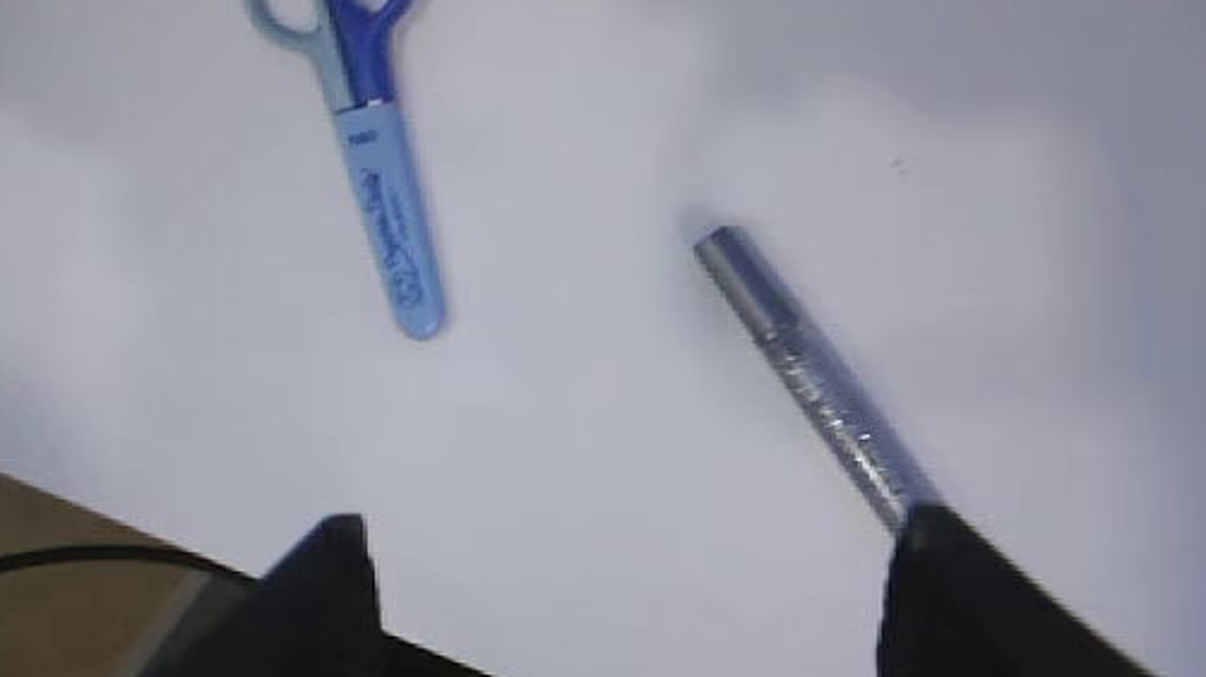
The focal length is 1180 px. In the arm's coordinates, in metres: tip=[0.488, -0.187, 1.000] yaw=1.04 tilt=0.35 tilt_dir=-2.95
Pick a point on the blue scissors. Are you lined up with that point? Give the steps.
Blue scissors: at (344, 46)
Spot straight below the gripper: (784, 267)
Offset right in the picture ~ -0.124 m
Offset up in the picture ~ 0.059 m
Picture right, in the arm's axes = (cos(yaw), sin(yaw)) = (cos(1.04), sin(1.04)) = (0.506, 0.862)
Picture up, in the arm's axes = (-sin(yaw), cos(yaw)) = (-0.862, 0.506)
Move = offset right * picture right + offset up * picture up = -0.124 * (0.506, 0.862) + 0.059 * (-0.862, 0.506) = (-0.114, -0.077) m
Target = tip + move = (0.488, -0.187) + (-0.114, -0.077) = (0.374, -0.264) m
Length of the move = sqrt((-0.114)**2 + (-0.077)**2) = 0.138 m
Lined up (within 0.02 m)? 0.138 >= 0.02, so no
